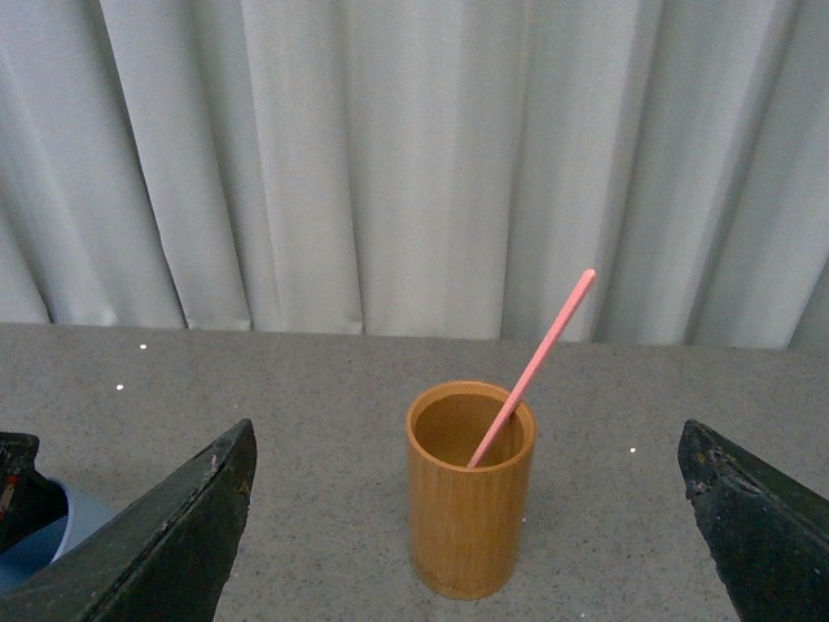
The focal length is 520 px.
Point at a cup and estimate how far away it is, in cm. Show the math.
Location: (464, 511)
Edge pixels: (409, 490), (526, 490)
Size in the image = 526 - 409 = 117 px
Real size ≈ 7.2 cm
Distance from the camera = focal length * real size / size in the image = 520 * 7.2 / 117 = 32.0 cm
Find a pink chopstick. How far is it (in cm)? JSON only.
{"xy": [588, 277], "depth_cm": 30.9}
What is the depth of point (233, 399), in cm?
53.6
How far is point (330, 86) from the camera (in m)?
0.493
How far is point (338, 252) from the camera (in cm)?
58.2
